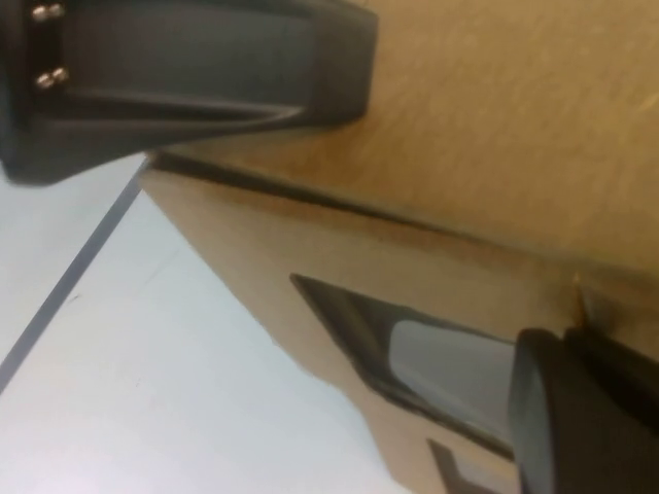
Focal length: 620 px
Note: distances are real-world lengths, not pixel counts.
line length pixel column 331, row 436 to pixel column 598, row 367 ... 35.8cm
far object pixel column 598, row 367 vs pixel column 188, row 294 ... pixel column 188, row 294
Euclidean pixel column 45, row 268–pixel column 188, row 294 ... 19.2cm
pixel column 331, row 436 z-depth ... 43.3cm
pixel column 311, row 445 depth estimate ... 43.5cm
